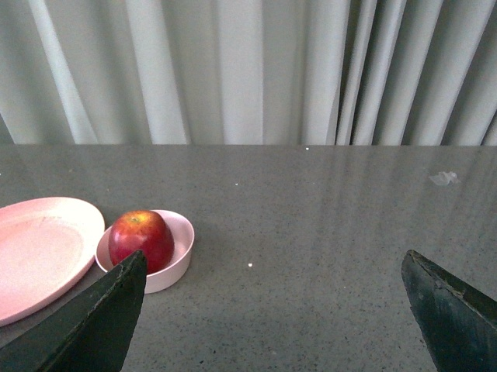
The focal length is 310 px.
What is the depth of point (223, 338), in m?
0.319
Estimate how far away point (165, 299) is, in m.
0.358
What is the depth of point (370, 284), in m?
0.378
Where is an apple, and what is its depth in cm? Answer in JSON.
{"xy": [141, 239], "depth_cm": 35.0}
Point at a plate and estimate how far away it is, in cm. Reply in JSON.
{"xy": [43, 254], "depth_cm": 41.6}
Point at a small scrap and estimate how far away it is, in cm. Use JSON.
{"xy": [444, 177], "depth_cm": 59.6}
